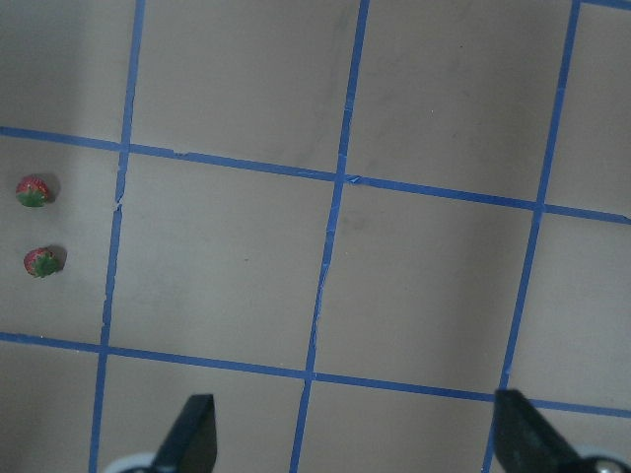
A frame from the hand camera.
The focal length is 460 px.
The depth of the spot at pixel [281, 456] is 22.3 inches.
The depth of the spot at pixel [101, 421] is 21.8 inches.
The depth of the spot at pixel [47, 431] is 21.8 inches.
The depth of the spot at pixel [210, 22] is 19.6 inches.
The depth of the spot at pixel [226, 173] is 20.5 inches.
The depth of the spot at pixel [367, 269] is 21.2 inches.
